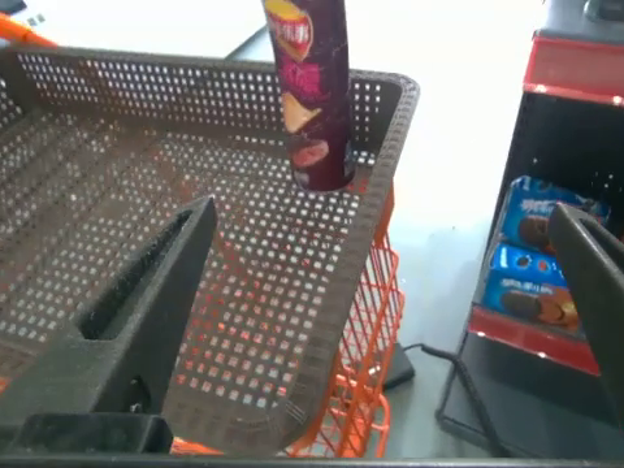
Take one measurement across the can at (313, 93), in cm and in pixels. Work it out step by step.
True span: about 5.6 cm
Opposite edges: (281, 97), (349, 90)
Span in the image = sqrt((349 - 281)^2 + (97 - 90)^2) = 68 px
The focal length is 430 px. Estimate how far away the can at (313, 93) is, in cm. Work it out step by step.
Distance = focal length * true span / span in the image = 430 * 5.6 / 68 = 35.4 cm
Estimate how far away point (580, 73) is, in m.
0.325
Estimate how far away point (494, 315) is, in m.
0.644
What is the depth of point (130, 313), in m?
0.086
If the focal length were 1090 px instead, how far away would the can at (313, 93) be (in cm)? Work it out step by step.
Distance = focal length * true span / span in the image = 1090 * 5.6 / 68 = 89.8 cm
